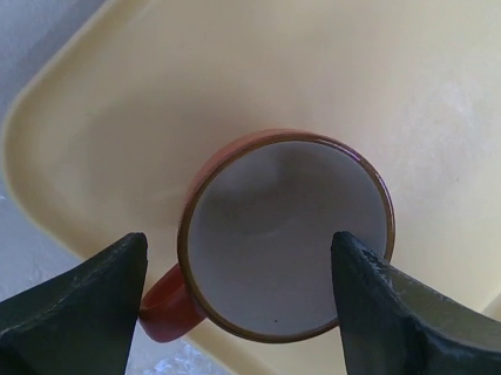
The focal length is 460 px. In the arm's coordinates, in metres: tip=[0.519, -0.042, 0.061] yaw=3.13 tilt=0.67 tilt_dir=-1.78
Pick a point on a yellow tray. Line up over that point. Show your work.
Yellow tray: at (441, 27)
Going straight down, the gripper lands at: (238, 243)
Gap right in the picture ≈ 0.087 m
Gap up in the picture ≈ 0.074 m
Picture right, in the arm's axes = (cos(yaw), sin(yaw)) = (cos(3.13), sin(3.13)) = (-1.000, 0.012)
Picture up, in the arm's axes = (-sin(yaw), cos(yaw)) = (-0.012, -1.000)
Move = gap right × picture right + gap up × picture up = 0.087 × (-1.000, 0.012) + 0.074 × (-0.012, -1.000) = (-0.088, -0.073) m
Target = tip + move = (0.519, -0.042) + (-0.088, -0.073) = (0.431, -0.115) m
Length of the move = √((-0.088)² + (-0.073)²) = 0.114 m
Lined up to begin with (within 0.02 m)? 0.114 ≥ 0.02, so no
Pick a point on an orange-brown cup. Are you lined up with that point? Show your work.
Orange-brown cup: at (270, 200)
Going straight down, the gripper lands at: (238, 243)
Gap right in the picture ≈ 0.010 m
Gap up in the picture ≈ 0.014 m
Picture right, in the arm's axes = (cos(yaw), sin(yaw)) = (cos(3.13), sin(3.13)) = (-1.000, 0.012)
Picture up, in the arm's axes = (-sin(yaw), cos(yaw)) = (-0.012, -1.000)
Move = gap right × picture right + gap up × picture up = 0.010 × (-1.000, 0.012) + 0.014 × (-0.012, -1.000) = (-0.010, -0.014) m
Target = tip + move = (0.519, -0.042) + (-0.010, -0.014) = (0.509, -0.056) m
Length of the move = √((-0.010)² + (-0.014)²) = 0.017 m
Lined up (within 0.02 m)? 0.017 < 0.02, so yes
